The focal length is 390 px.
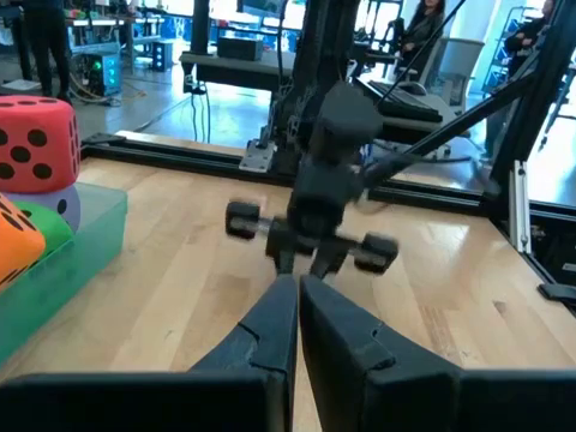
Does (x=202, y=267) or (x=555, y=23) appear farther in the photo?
(x=555, y=23)

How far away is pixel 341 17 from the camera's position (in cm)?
43.7

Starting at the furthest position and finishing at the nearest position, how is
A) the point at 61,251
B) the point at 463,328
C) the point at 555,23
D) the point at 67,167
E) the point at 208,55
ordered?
1. the point at 208,55
2. the point at 555,23
3. the point at 463,328
4. the point at 67,167
5. the point at 61,251

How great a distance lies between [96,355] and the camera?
0.31 m

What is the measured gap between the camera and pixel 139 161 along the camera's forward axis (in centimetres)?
69.3

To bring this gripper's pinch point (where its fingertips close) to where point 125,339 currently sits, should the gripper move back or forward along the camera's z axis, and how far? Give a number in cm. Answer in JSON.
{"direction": "forward", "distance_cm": 22.2}

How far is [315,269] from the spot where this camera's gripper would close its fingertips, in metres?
0.29

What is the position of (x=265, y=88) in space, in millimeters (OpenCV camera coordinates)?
(-62, -344, 1046)

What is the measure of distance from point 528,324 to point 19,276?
505mm

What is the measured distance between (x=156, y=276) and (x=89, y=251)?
0.08 meters

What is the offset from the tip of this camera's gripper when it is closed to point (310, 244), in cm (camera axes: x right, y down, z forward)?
(2.0, 0.9, 29.2)

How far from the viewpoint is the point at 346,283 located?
462 mm

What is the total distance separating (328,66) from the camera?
464 mm

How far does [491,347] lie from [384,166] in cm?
34.4

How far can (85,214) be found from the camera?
43.0 centimetres

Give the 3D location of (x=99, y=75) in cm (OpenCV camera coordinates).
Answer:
(-196.8, -146.8, 390.4)

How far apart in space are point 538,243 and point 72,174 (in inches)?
29.72

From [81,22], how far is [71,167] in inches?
174.97

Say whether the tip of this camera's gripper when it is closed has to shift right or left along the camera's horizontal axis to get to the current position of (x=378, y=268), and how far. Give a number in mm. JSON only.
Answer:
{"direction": "right", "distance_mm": 93}

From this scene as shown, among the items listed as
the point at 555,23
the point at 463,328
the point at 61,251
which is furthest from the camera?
the point at 555,23

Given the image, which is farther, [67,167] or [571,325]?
[571,325]

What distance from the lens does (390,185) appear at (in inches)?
29.07

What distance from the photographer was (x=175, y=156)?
710mm

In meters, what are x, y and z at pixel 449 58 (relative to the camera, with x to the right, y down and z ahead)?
(1.519, -1.494, 3.785)

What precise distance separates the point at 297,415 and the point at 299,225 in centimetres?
17.5

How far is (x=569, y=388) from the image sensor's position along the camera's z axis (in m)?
0.04

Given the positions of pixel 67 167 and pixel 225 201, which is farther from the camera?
pixel 225 201
